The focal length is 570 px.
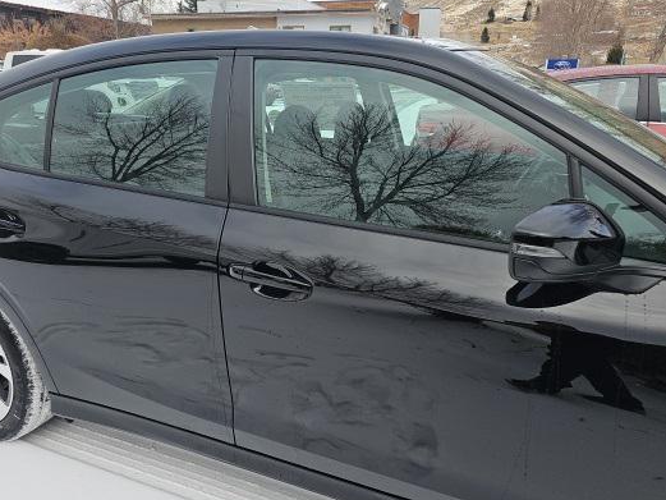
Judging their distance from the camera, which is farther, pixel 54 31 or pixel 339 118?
pixel 54 31

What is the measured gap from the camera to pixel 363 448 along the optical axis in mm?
1639

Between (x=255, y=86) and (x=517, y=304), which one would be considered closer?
(x=517, y=304)

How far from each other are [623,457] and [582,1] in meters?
28.7

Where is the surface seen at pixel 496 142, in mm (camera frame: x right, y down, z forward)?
(428, -282, 1527)

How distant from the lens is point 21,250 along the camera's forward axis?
195 cm

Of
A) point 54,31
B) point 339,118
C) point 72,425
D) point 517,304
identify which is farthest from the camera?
point 54,31

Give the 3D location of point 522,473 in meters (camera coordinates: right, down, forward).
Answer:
(0.47, 0.56, 1.45)

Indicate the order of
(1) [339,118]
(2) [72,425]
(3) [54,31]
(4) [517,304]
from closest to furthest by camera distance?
1. (4) [517,304]
2. (1) [339,118]
3. (2) [72,425]
4. (3) [54,31]

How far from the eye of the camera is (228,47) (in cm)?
178

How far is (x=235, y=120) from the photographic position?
1711 mm

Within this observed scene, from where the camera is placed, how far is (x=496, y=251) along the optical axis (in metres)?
1.45

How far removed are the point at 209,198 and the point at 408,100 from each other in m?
0.66

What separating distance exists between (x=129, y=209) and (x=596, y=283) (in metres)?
1.35

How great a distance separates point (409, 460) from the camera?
5.20ft

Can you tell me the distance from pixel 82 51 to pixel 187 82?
1.64 ft

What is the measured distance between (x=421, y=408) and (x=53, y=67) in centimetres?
171

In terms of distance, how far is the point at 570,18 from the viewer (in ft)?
86.1

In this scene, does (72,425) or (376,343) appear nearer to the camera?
(376,343)

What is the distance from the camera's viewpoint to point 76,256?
1879mm

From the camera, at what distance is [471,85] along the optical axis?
59.8 inches

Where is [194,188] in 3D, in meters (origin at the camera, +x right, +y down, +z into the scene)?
(-0.43, -0.19, 1.76)

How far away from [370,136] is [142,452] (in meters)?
1.54
